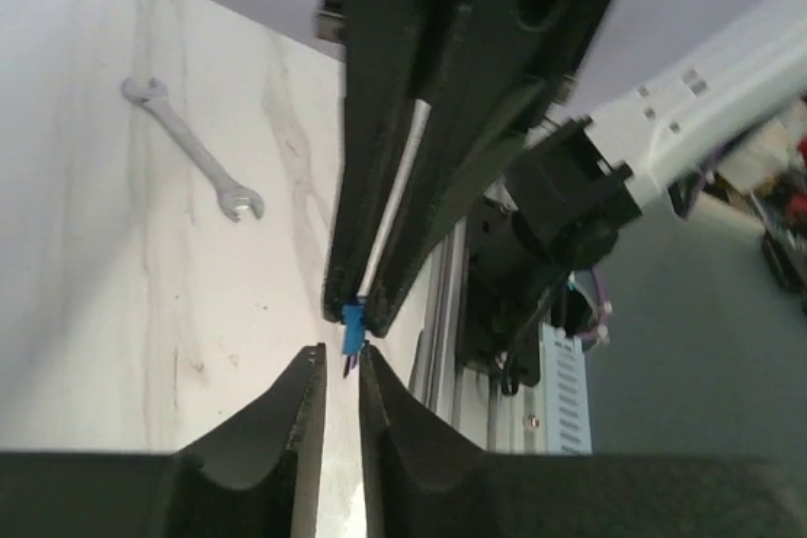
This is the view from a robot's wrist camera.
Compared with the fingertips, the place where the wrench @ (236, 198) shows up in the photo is higher.
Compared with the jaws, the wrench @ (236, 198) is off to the left.
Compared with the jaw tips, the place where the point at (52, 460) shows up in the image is lower.
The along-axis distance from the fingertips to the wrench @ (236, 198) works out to 247 millimetres.
